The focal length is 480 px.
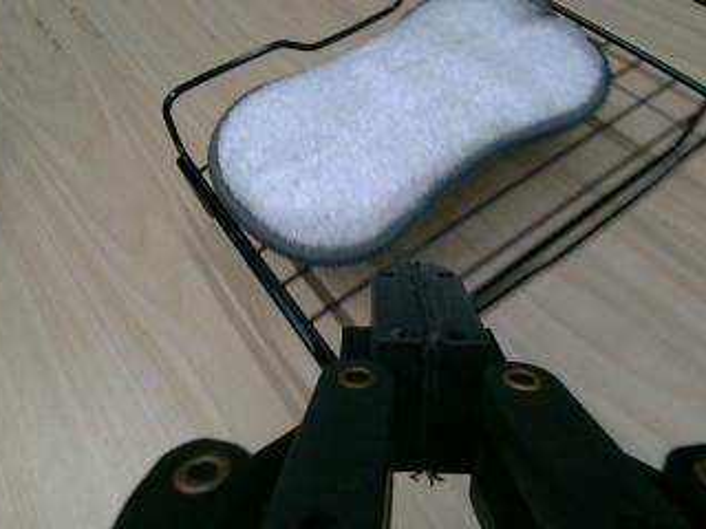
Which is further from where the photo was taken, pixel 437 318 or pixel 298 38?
pixel 298 38

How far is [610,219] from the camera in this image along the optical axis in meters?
0.21

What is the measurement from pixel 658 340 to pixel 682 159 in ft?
0.32

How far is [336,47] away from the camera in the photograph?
288 mm

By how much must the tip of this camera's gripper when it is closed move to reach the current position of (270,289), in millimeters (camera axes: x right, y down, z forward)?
(-39, 2, 49)

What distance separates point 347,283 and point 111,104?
187 millimetres

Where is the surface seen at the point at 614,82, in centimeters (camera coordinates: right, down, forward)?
(13.9, -9.7, 25.1)

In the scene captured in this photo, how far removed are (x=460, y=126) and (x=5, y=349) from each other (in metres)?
0.21

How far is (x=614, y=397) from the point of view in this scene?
0.557 ft

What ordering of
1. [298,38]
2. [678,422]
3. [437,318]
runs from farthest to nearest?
1. [298,38]
2. [678,422]
3. [437,318]

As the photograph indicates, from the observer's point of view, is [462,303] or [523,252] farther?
[523,252]

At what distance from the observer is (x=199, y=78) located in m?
0.28

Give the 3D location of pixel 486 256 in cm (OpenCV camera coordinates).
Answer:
(5.7, -0.3, 20.4)

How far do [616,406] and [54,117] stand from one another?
1.051ft

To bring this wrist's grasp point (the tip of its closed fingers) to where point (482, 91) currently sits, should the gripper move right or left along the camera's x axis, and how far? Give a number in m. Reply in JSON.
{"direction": "right", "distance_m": 0.039}

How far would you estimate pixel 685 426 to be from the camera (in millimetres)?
163

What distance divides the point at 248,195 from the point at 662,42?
0.25 meters

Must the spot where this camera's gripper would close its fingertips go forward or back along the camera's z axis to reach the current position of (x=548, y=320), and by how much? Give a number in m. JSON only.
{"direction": "forward", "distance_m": 0.075}

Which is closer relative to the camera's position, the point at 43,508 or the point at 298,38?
the point at 43,508

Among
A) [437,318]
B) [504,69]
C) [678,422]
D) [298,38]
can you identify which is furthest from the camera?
[298,38]

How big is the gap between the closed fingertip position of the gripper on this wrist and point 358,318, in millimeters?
85

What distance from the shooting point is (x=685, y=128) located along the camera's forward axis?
0.21 metres

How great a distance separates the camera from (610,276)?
0.19m

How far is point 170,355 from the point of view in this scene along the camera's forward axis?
7.74 inches

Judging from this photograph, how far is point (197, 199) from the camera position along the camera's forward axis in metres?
0.24

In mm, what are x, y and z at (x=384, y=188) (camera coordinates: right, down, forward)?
(11, -26, 163)

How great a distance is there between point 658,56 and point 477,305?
0.618 ft
